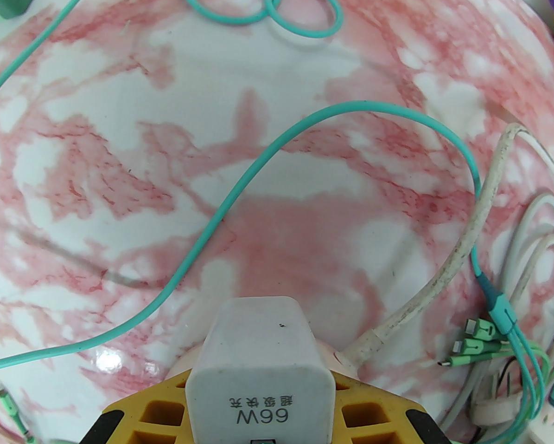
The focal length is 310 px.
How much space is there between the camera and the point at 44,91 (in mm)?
108

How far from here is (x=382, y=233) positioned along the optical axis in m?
0.134

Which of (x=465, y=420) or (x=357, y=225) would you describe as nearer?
(x=357, y=225)

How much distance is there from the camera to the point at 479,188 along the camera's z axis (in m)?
0.139

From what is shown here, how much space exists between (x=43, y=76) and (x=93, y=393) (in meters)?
0.164

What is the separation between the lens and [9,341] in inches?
4.45

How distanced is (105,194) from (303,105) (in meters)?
0.092

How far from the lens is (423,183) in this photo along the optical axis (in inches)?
5.33

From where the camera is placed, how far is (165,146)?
119 mm

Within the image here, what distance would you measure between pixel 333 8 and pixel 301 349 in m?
0.147

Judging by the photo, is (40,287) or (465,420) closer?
(40,287)

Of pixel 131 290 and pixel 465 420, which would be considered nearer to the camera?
pixel 131 290

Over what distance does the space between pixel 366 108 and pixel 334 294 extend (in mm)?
83

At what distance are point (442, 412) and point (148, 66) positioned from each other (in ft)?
0.839

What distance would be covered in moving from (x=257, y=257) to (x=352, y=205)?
0.046m

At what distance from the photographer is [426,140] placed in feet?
0.440

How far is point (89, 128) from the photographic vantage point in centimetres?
11.4

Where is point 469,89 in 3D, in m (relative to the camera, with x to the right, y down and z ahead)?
(0.109, -0.074, 0.136)

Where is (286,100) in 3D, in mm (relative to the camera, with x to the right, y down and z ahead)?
(4, -51, 124)

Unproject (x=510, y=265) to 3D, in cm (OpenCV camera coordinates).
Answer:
(14.3, 2.5, 14.7)

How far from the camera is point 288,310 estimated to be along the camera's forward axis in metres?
0.088
